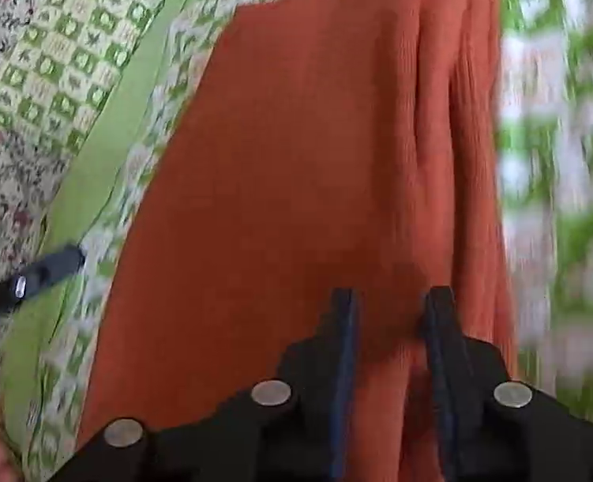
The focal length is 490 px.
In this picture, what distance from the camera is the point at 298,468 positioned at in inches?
2.73

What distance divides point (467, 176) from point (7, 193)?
2.344ft

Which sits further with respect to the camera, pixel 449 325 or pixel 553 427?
pixel 449 325

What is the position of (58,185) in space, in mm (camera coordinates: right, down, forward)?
(-386, -76, 717)

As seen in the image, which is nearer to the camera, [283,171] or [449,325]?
[449,325]

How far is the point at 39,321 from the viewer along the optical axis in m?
0.501

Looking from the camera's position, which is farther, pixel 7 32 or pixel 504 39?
pixel 7 32

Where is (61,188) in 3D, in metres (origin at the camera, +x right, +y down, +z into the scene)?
(-0.354, -0.067, 0.668)

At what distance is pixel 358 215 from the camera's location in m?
0.165

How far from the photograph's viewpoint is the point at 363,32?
0.207 meters

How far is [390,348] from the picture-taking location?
14.3cm

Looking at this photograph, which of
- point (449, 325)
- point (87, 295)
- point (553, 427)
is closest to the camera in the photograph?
point (553, 427)

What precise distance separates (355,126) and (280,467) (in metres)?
0.139

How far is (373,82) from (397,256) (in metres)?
0.077

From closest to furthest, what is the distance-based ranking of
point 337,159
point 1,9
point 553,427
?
point 553,427 → point 337,159 → point 1,9

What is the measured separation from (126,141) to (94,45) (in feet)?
0.792

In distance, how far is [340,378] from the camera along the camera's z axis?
85 millimetres

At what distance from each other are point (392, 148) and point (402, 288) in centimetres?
4.9

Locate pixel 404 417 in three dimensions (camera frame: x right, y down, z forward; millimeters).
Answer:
(30, 53, 135)

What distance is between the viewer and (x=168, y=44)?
53.1 centimetres

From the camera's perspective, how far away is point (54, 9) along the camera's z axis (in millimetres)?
638

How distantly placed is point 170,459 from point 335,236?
10.9 centimetres

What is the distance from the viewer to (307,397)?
0.269 ft
